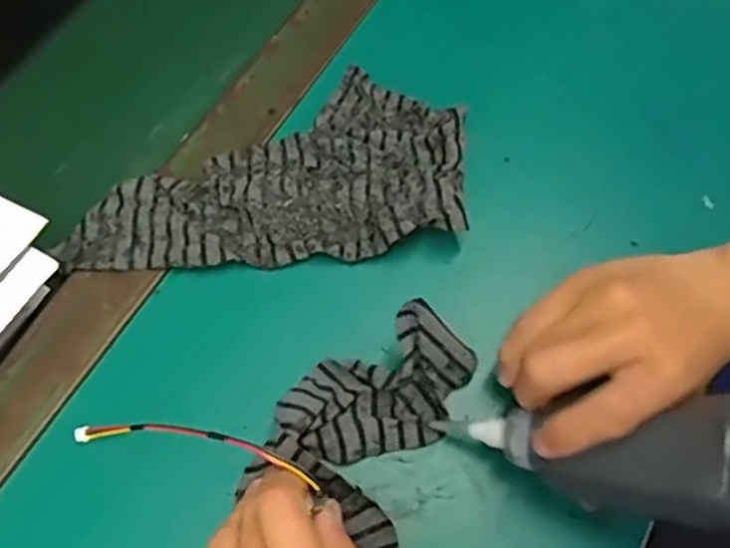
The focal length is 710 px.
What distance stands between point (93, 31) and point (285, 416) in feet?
1.118

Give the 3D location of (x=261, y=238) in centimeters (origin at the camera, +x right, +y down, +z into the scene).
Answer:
(-6.3, -2.2, 43.3)

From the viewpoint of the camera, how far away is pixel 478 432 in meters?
0.364

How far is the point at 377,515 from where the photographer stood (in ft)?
1.148

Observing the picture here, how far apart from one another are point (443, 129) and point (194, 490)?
27.5cm

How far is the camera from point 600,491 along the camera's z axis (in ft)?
1.081

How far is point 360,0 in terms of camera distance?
0.524m

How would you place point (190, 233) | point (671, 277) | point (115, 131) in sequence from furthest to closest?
point (115, 131) → point (190, 233) → point (671, 277)

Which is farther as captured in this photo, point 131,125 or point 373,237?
point 131,125

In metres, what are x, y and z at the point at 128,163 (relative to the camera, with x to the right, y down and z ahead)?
(-0.161, -0.075, 0.487)

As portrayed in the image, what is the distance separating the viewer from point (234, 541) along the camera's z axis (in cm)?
31.7

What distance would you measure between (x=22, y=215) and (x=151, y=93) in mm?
149

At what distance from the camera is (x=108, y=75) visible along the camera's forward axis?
0.515 m

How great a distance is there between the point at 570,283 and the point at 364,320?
0.469ft

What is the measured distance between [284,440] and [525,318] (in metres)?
0.137

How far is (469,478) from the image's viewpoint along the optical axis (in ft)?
1.246

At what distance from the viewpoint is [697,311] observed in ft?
1.111

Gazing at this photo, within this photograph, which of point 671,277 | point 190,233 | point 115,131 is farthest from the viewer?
point 115,131

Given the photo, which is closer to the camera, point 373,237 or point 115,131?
point 373,237

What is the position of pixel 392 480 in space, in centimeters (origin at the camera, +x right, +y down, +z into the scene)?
(1.5, 10.9, 37.6)

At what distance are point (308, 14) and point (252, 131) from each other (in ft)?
0.385

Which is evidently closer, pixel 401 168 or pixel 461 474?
pixel 461 474

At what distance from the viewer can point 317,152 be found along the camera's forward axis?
44.7 centimetres
